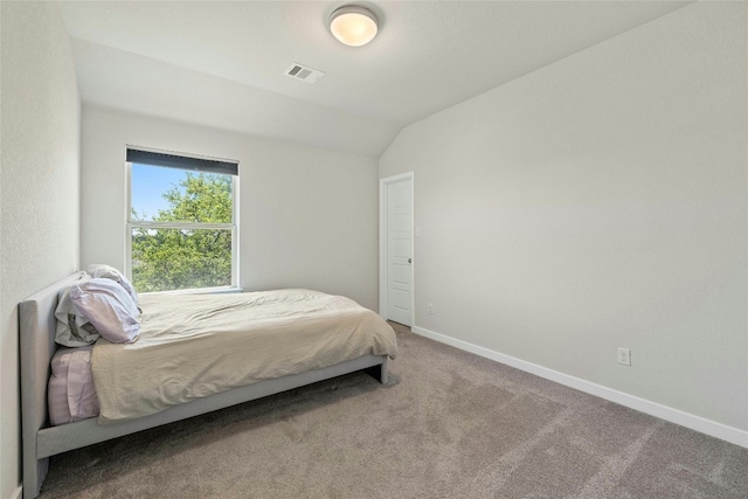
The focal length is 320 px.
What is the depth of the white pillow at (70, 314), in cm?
163.1
